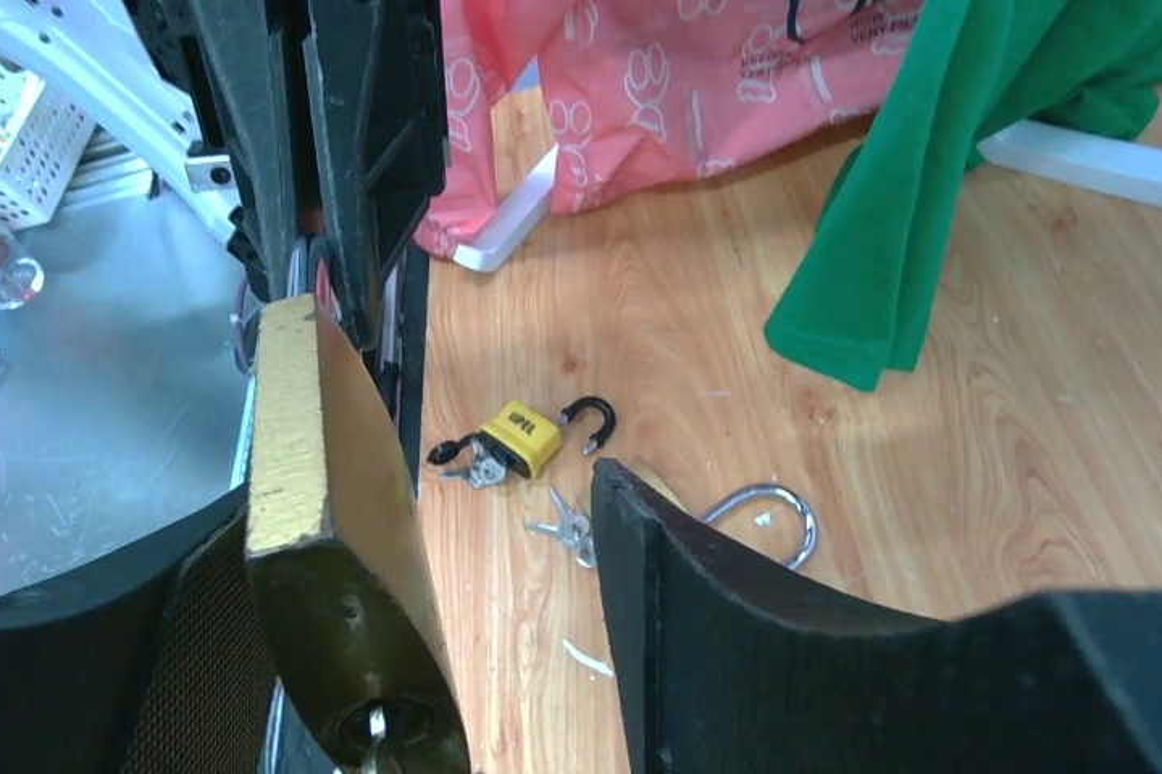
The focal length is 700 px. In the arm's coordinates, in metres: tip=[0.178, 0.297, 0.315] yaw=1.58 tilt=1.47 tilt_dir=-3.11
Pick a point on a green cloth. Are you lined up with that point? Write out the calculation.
Green cloth: at (1048, 60)
Going straight down, the gripper lands at: (451, 474)
Gap right in the image: about 0.290 m
Gap up in the image: about 0.290 m
Image right, in the arm's axes = (cos(yaw), sin(yaw)) = (cos(1.58), sin(1.58)) = (-0.009, 1.000)
Image up, in the arm's axes = (-sin(yaw), cos(yaw)) = (-1.000, -0.009)
Move = gap right * image right + gap up * image up = 0.290 * (-0.009, 1.000) + 0.290 * (-1.000, -0.009) = (-0.293, 0.287) m
New position = tip + move = (0.178, 0.297) + (-0.293, 0.287) = (-0.115, 0.584) m
Distance to move = sqrt((-0.293)^2 + 0.287^2) = 0.410 m
Lined up (within 0.02 m)? 0.410 >= 0.02, so no
